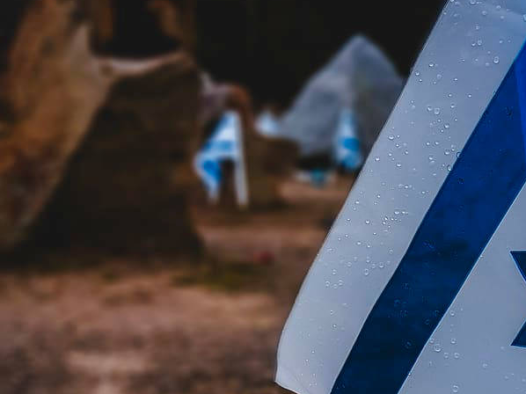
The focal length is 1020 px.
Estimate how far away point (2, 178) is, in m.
1.59
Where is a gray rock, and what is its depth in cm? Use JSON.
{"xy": [341, 92], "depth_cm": 366.4}
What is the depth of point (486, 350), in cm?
37.6
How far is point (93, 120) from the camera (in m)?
1.62
